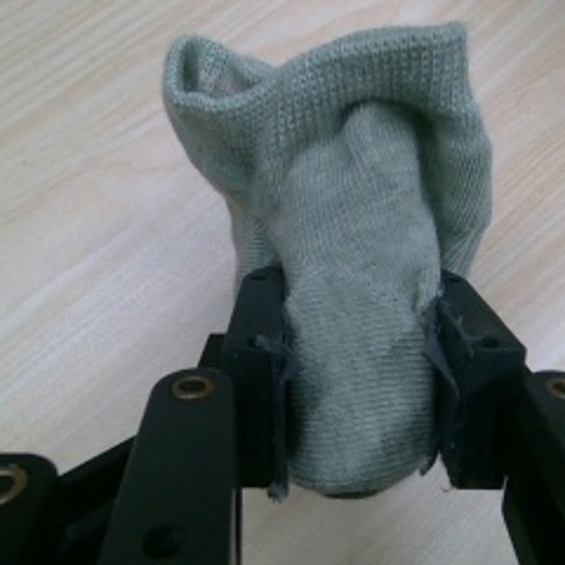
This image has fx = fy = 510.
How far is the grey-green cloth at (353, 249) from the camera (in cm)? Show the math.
True size: about 7.5 cm
Endpoints: (311, 49), (402, 475)
Apparent size = sqrt((402 - 311)^2 + (475 - 49)^2) = 436 px
Depth = focal length * true size / apparent size = 510 * 7.5 / 436 = 8.8 cm
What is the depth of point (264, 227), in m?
0.11
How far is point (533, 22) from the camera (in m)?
0.19
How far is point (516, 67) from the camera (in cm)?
18.5
